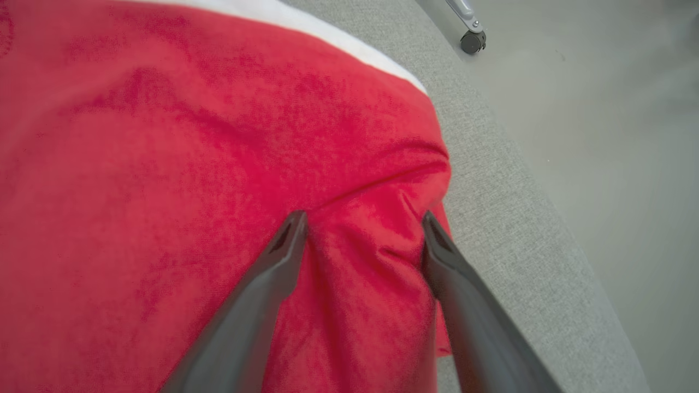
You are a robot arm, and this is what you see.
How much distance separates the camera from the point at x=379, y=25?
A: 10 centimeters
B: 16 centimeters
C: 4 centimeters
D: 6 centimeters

B: 16 centimeters

